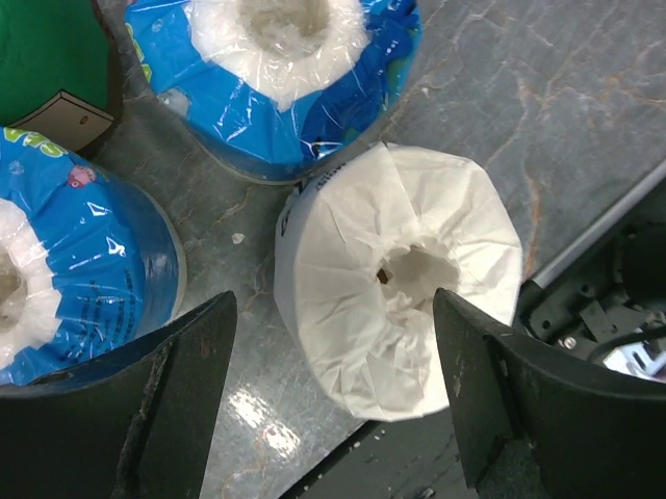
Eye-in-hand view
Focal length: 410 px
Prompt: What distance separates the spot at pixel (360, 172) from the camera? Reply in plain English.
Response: Close to 6.1 inches.

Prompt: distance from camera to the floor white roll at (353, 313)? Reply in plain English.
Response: 6.2 inches.

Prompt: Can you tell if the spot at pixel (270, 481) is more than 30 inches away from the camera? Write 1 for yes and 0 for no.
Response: 0

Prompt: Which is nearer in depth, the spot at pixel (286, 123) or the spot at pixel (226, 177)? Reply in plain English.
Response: Going with the spot at pixel (286, 123).

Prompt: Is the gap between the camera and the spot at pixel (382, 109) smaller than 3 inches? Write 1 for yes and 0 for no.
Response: 0

